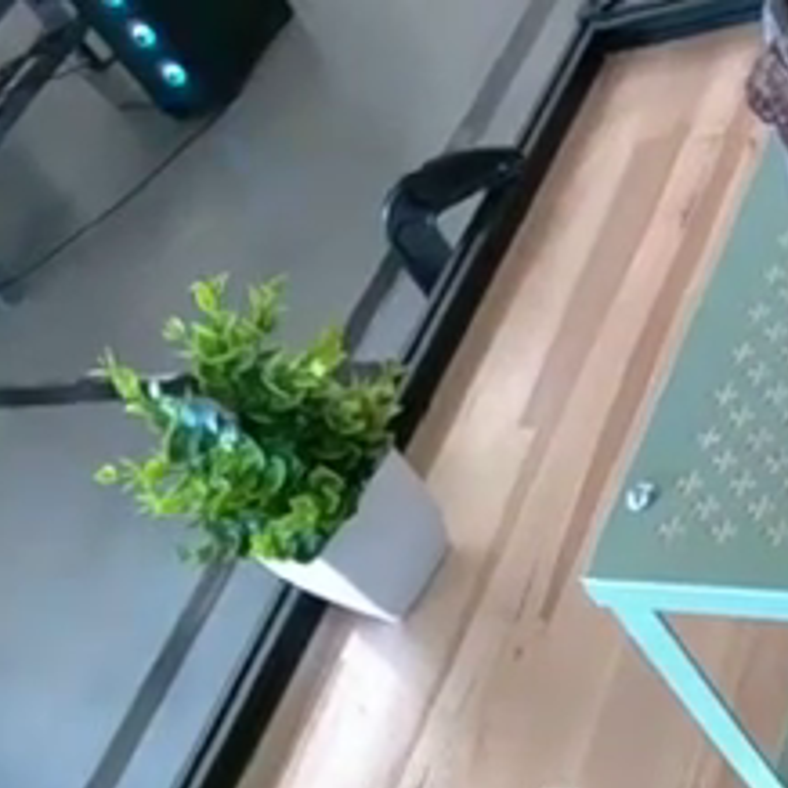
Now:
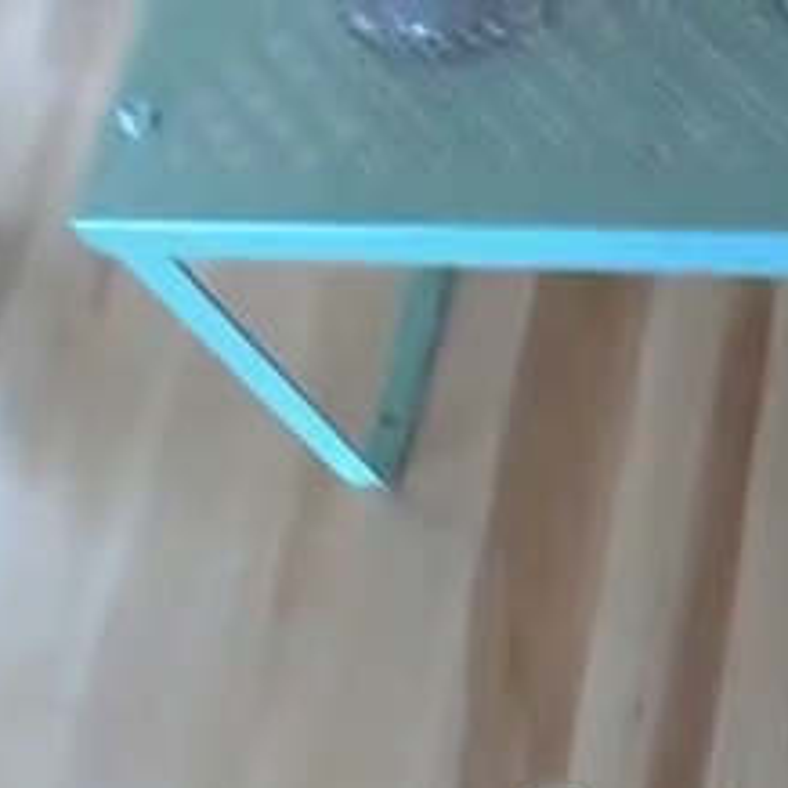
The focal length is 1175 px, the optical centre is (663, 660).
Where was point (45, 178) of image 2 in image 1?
[512, 519]
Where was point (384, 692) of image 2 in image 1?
out of view
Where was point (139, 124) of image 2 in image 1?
[640, 501]
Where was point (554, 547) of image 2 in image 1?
out of view
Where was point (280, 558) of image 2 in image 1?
out of view
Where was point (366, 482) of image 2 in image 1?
out of view
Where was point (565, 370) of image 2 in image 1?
out of view
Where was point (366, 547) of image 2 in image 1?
out of view
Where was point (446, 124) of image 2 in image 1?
out of view
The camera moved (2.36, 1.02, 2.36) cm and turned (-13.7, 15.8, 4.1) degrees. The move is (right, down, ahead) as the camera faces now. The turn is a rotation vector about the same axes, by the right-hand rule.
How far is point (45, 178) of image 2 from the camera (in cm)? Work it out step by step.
In image 1: (512, 519)
Lens distortion: too large to triangulate
Estimated depth ≈ 49.1 cm
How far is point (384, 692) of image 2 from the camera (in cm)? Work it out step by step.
In image 1: out of view, so can't triangulate
Estimated depth ≈ 38.8 cm
